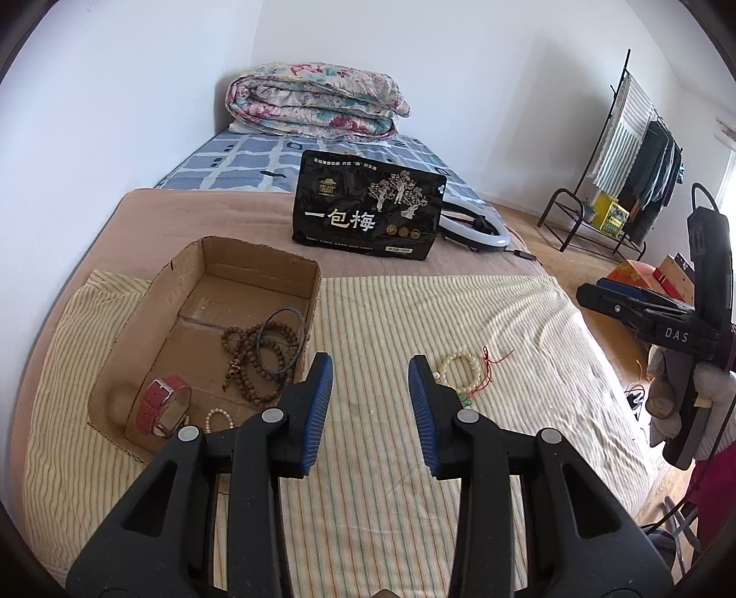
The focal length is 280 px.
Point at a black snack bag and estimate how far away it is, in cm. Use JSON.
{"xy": [356, 204], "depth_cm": 42.8}
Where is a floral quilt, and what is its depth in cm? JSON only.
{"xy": [323, 100], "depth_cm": 91.8}
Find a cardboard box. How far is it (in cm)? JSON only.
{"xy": [221, 283], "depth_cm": 33.1}
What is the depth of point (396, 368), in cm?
31.2
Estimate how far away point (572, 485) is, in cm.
4.7
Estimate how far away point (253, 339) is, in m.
0.28
